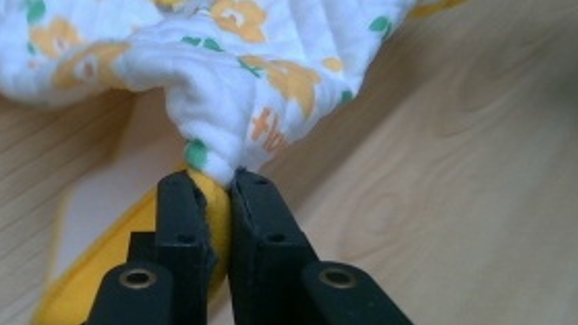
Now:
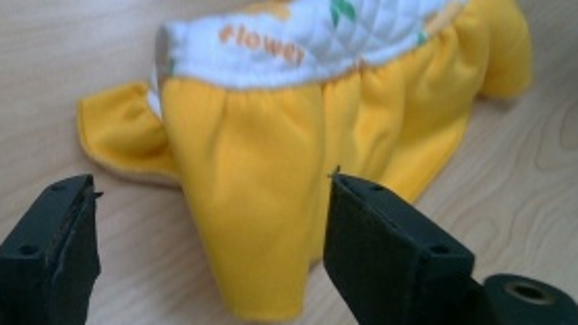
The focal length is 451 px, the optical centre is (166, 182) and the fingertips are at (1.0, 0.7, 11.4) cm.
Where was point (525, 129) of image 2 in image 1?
[425, 97]
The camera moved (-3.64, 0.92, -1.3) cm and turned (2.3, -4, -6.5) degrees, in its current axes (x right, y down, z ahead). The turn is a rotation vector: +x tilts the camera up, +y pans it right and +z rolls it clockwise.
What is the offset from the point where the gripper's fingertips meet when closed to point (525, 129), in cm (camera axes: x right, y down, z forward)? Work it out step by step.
In image 1: (425, 97)
Lens distortion: small
With the camera's turn undone = (425, 97) rotated by (-2.3, 4, 6.5) degrees = (474, 145)
Shift in x = 474 - 525 = -51 px
Pixels from centre = 474 - 166 = 308 px
Depth = (focal length * move right - pixels from centre * move ahead) / shift = (451 * (-3.64) - 308 * (-1.3)) / (-51) = (-1641.64 - (-400.4)) / (-51) = -1241.24 / (-51) = 24.3 cm
Right of the camera: about 19.6 cm
Down from the camera: about -2.9 cm
Offset = (right, down, depth) - fingertips = (19.6, -2.9, 24.3) - (1.0, 0.7, 11.4) = (18.6, -3.6, 12.9) cm
Would the fingertips close on that exact spot? no
